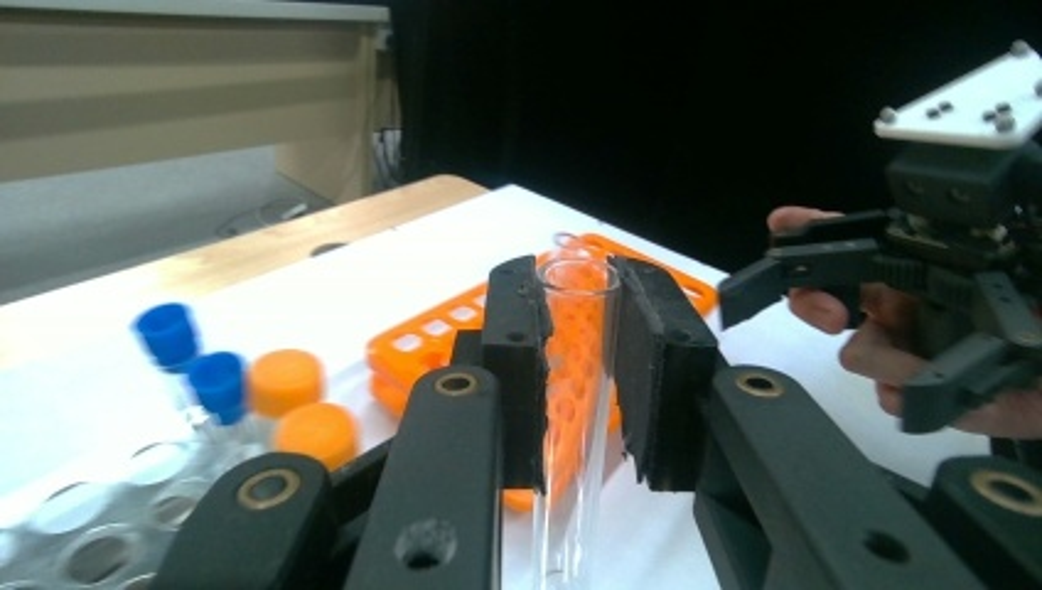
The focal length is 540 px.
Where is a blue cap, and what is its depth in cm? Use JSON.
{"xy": [215, 369], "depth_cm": 15.8}
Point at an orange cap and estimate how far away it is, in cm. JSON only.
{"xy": [315, 433], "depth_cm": 12.8}
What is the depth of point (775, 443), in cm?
6.1
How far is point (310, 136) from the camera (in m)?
1.717
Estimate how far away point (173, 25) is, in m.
1.269
